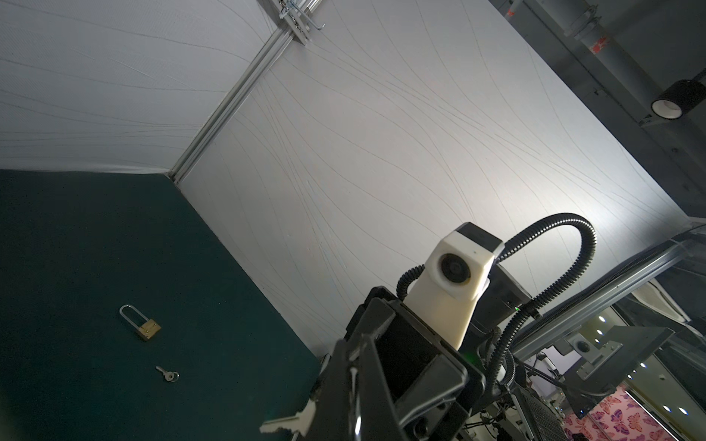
Could you work out the distance between the surface at (x=610, y=382) and the surface at (x=358, y=365), in millimeters? Just the number.
683
So how far is the surface at (x=440, y=24) from the surface at (x=389, y=252), in millimeters? Just the number.
570
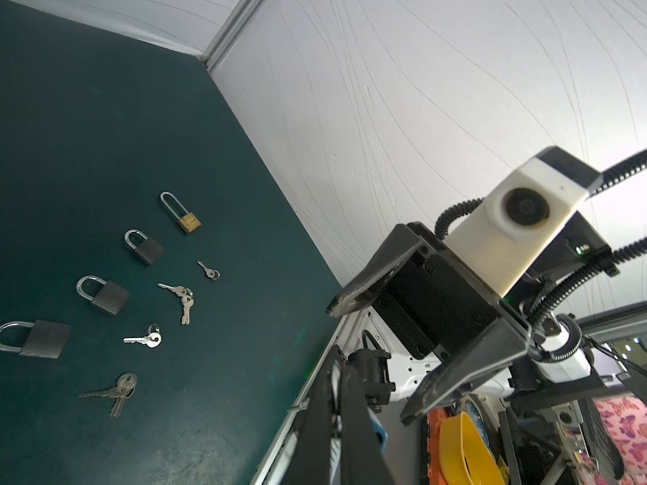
Could you work out the distance between the surface at (x=635, y=126) and the surface at (x=17, y=372), in millimeters? Just the number.
924
So how far is the surface at (x=252, y=49) from the surface at (x=334, y=248), in millimeters? Just the number.
536
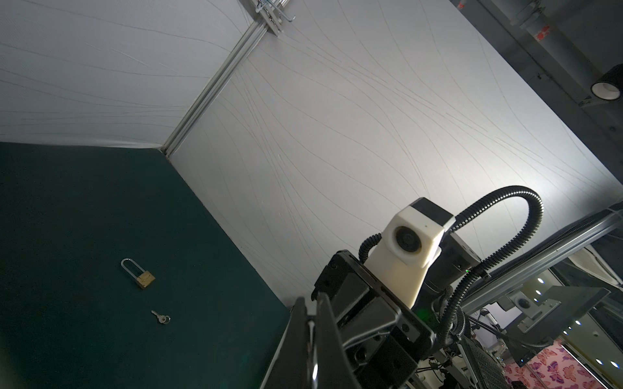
Could you work out the distance between the surface at (x=407, y=29) and the surface at (x=145, y=258), in millimeters? Just the number.
878
So how far is the surface at (x=100, y=159) from the surface at (x=272, y=283), in millimeters? Just the number.
626
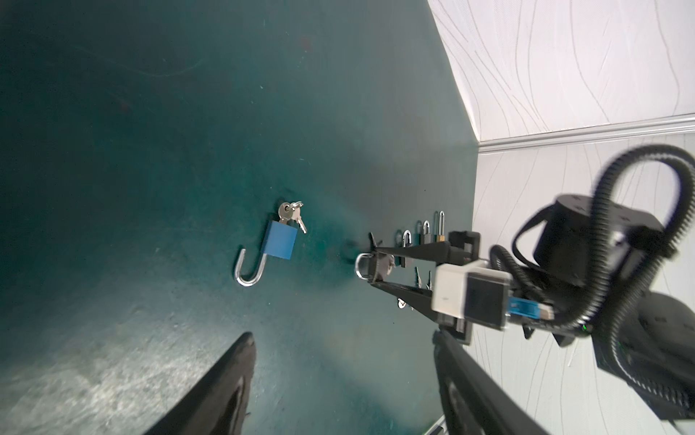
Could you work out the distance between the surface at (x=212, y=156) and the surface at (x=412, y=164), in millimeters? Just the number.
321
So how far is the surface at (x=550, y=33) from the surface at (x=409, y=409), in millimeters? Just the number.
695
